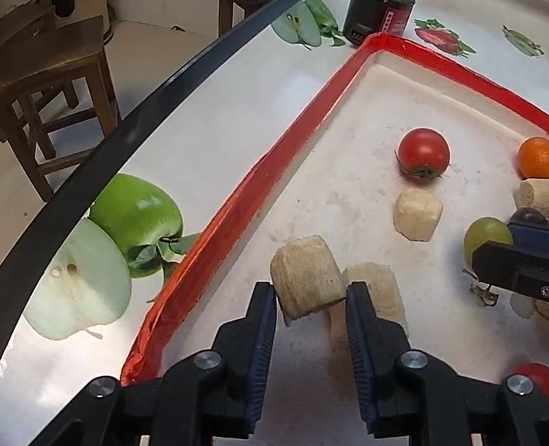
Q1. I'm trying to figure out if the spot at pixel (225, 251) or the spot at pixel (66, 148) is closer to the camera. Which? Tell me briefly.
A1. The spot at pixel (225, 251), it seems.

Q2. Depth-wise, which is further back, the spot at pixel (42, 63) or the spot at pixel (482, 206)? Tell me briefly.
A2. I think the spot at pixel (42, 63).

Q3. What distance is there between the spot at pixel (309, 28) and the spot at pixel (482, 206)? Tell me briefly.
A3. Around 20.6 cm.

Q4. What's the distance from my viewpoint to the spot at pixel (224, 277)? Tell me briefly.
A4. Depth: 15.6 cm.

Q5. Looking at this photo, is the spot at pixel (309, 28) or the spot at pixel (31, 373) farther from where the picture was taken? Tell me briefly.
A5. The spot at pixel (309, 28) sits farther back.

